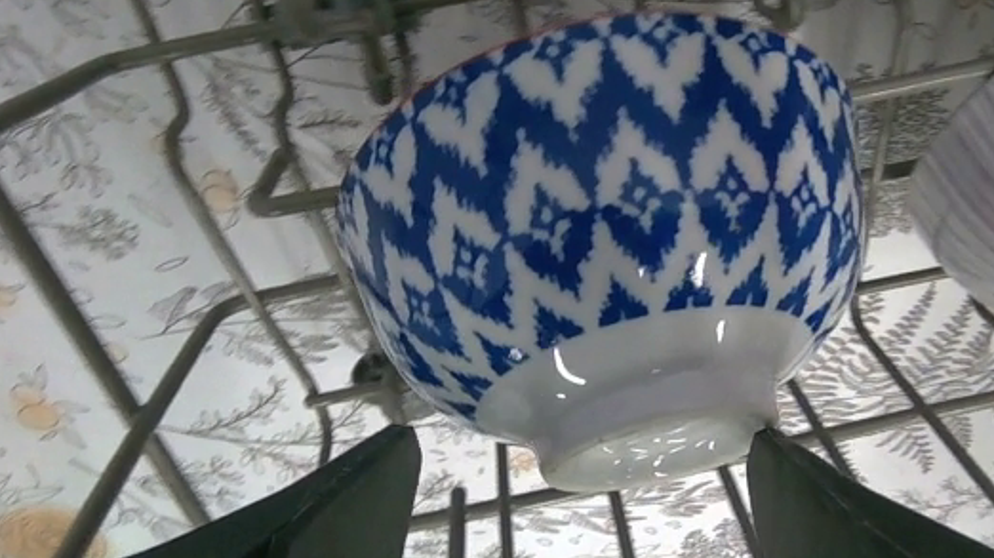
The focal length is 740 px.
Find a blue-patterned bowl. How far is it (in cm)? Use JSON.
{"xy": [600, 229], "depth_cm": 11.8}
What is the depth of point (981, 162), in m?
0.158
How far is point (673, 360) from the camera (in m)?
0.129
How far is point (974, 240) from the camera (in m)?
0.170
